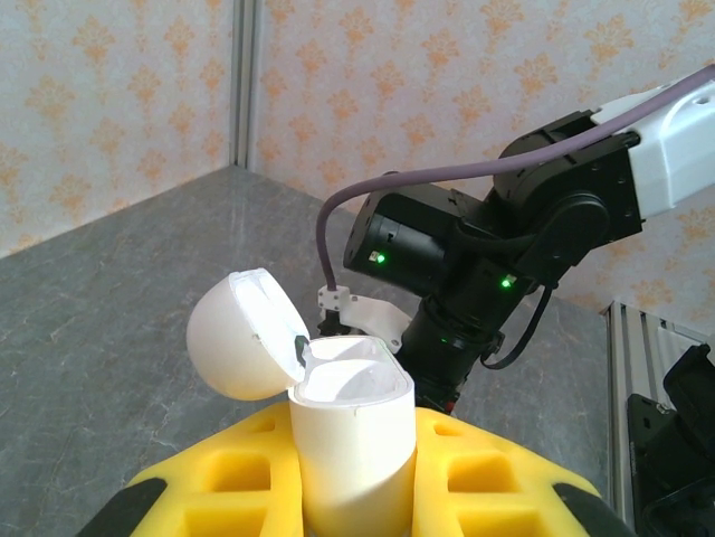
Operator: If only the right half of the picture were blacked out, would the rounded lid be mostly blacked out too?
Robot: No.
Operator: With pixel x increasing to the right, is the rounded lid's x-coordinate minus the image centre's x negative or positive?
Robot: Negative.
